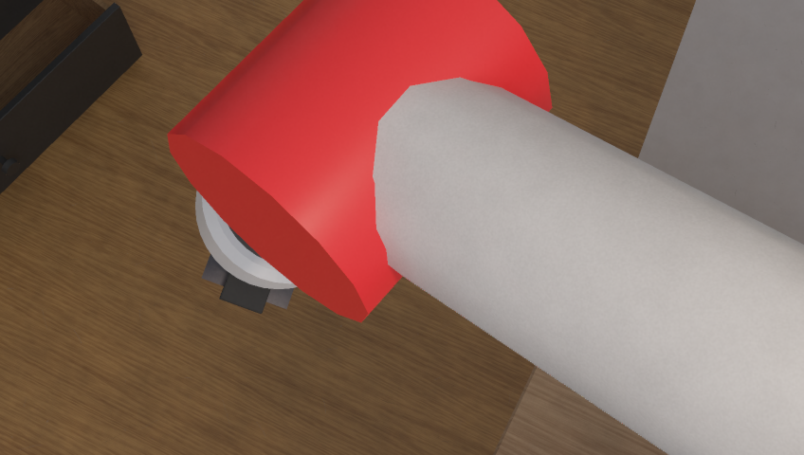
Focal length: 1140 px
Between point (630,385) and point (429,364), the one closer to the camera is point (630,385).
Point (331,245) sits 0.32 m from the camera.
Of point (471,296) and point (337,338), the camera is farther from point (337,338).
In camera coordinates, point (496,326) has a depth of 0.31 m.
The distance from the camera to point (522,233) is 0.29 m.
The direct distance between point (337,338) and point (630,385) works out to 1.37 m.
